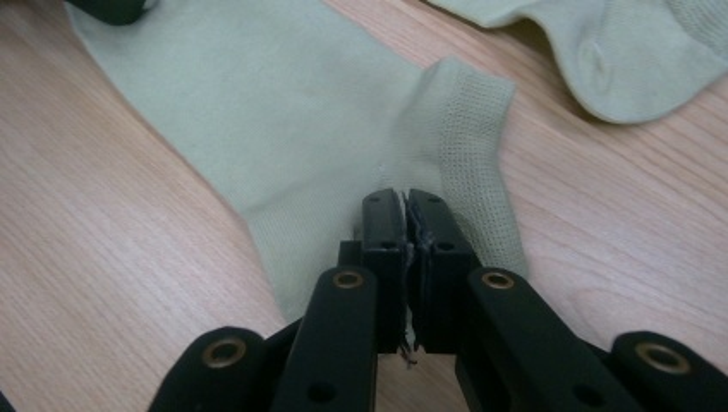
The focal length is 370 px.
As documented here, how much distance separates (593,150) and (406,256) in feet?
0.27

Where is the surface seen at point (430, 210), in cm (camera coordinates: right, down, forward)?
(1.6, 0.1, 8.8)

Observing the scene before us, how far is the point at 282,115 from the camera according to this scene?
0.421 ft

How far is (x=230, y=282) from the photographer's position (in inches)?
4.48

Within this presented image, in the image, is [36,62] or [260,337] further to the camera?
[36,62]

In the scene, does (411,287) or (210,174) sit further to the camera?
(210,174)

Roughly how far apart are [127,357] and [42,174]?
0.07 metres

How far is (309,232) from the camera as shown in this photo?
0.10 meters

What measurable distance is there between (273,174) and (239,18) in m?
0.07

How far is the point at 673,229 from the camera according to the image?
0.362ft

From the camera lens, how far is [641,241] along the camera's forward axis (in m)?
0.11

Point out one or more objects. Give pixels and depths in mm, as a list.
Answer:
- ribbed cuff (467, 145): 102 mm

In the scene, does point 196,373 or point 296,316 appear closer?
point 196,373

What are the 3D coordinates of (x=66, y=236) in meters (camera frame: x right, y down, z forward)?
(-0.098, 0.010, 0.122)

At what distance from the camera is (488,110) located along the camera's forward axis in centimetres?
11.9

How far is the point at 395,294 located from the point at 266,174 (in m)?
0.06

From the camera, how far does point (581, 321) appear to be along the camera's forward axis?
0.10m

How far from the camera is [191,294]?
4.46 inches
